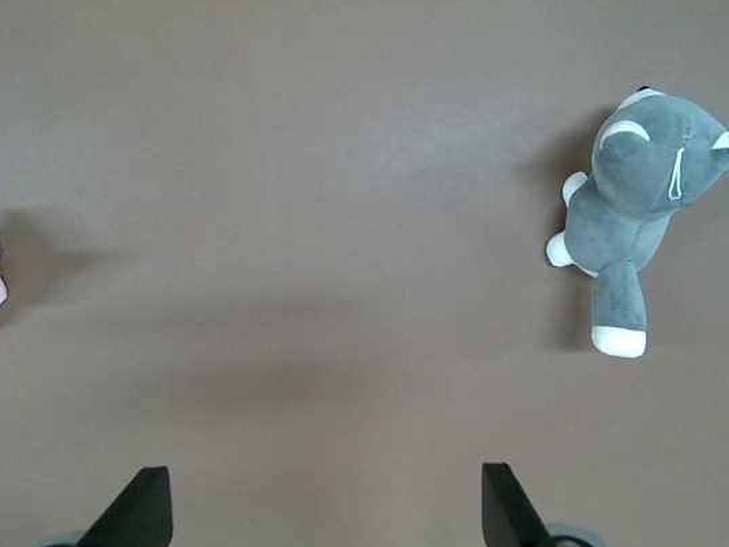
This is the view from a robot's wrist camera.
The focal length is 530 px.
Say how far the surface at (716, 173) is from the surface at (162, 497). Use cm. I get 53.8 cm.
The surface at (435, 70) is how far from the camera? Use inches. 24.1 in or so.
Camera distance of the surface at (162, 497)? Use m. The surface at (162, 497) sits about 0.150 m away.
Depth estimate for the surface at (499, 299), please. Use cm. 64.6 cm from the camera.
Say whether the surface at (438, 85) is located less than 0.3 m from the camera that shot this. no
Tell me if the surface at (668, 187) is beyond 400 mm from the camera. yes
